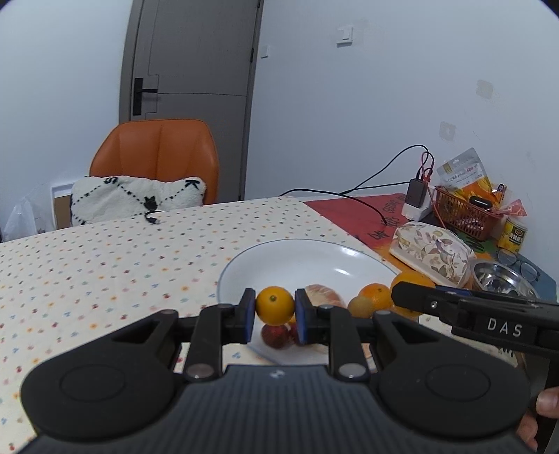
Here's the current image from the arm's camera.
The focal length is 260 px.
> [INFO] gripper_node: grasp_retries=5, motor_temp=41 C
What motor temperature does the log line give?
41 C
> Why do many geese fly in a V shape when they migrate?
Flying in a V lets each goose save energy by using the lift from the bird ahead.
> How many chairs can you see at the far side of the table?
One
> Length of the straight line joining the cream cloth near (x=122, y=258) and the point near (x=275, y=305) in m? Digits only.
0.278
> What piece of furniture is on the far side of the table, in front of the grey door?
An orange-brown chair
> which of the point near (x=275, y=305) and the spot at (x=154, y=114) does the camera see from farther away
spot at (x=154, y=114)
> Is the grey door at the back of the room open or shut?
Shut
> Determine whether the white plate near (x=280, y=258) is positioned at a distance of less than 0.1 meters from the camera. Answer yes or no.
no
